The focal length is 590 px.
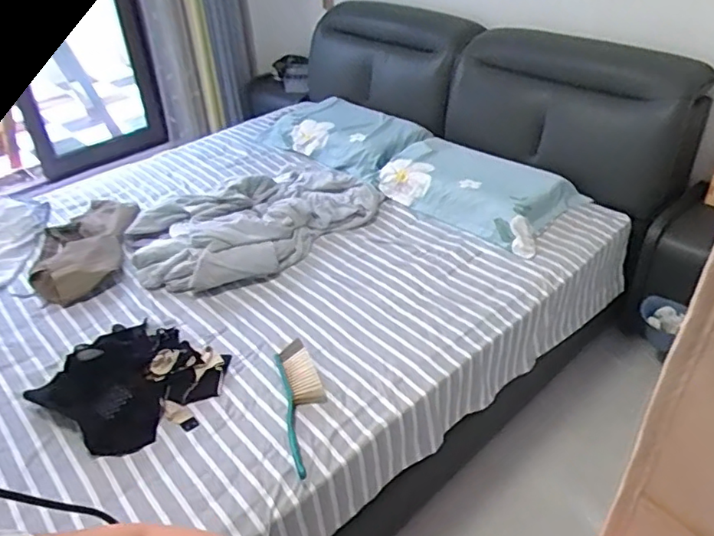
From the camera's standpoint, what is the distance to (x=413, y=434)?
4.722 feet

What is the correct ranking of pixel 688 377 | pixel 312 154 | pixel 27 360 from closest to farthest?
pixel 688 377, pixel 27 360, pixel 312 154

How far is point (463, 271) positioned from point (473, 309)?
0.170 metres

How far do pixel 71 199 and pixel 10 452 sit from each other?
1.515m

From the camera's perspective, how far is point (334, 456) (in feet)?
4.219

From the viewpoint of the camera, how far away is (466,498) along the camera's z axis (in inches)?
68.10

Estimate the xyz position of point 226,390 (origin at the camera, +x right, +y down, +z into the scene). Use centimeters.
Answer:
(-32.7, 30.6, 146.8)

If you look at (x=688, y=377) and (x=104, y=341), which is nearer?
(x=688, y=377)

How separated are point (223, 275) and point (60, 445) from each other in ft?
2.199

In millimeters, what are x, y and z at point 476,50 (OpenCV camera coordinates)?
(444, -804, 2168)

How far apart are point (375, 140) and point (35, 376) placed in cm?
142.9

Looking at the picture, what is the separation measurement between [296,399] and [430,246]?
0.735 meters

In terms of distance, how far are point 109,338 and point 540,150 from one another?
1.537 m

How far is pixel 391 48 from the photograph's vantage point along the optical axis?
266.5cm

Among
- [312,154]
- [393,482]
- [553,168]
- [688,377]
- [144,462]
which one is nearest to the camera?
[688,377]

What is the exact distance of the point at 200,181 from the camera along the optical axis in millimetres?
2628

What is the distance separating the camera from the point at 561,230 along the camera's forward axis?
1.880 metres

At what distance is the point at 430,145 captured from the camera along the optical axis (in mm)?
2330

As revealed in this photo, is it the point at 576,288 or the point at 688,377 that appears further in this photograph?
the point at 576,288

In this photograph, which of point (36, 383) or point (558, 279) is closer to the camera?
point (36, 383)

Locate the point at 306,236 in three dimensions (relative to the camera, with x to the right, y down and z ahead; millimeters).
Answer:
(-171, -108, 1996)

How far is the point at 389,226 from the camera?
203.4 cm

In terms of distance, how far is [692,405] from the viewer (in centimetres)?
23.7
